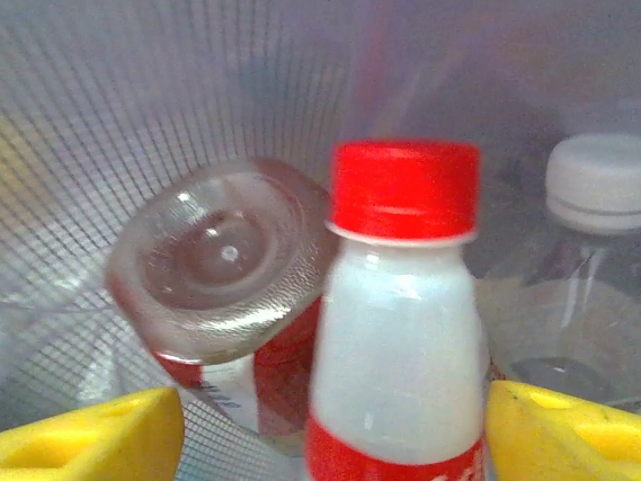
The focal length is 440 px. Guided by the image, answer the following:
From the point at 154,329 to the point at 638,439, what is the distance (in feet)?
0.35

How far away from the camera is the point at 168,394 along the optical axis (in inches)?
3.46

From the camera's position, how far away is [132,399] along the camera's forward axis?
0.08m

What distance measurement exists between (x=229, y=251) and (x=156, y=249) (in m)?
0.02

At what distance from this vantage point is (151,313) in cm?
12.1

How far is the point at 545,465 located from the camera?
69 millimetres

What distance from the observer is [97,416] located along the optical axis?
3.03 inches

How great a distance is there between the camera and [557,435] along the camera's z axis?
2.61 inches

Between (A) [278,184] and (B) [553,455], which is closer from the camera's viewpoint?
(B) [553,455]

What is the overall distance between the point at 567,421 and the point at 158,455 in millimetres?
73

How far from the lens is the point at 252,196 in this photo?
0.432 feet

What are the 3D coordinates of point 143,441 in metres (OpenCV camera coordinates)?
(-0.031, 0.035, 0.077)

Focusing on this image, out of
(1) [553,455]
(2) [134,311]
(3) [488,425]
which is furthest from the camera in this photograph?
(2) [134,311]

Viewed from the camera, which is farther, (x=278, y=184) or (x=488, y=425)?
(x=278, y=184)

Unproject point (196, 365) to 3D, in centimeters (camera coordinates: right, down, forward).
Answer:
(-3.2, 3.2, 11.4)

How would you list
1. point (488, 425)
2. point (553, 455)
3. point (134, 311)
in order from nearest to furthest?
1. point (553, 455)
2. point (488, 425)
3. point (134, 311)

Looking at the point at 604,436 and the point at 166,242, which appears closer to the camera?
the point at 604,436

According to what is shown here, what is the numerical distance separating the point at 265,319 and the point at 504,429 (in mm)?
60

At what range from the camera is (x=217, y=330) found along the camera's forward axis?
0.12 m

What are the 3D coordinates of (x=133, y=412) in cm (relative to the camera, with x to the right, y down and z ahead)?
(-3.3, 3.0, 7.7)

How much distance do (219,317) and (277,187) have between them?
1.69 inches

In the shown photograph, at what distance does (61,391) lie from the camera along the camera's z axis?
0.13 metres

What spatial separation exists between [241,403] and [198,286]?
36mm
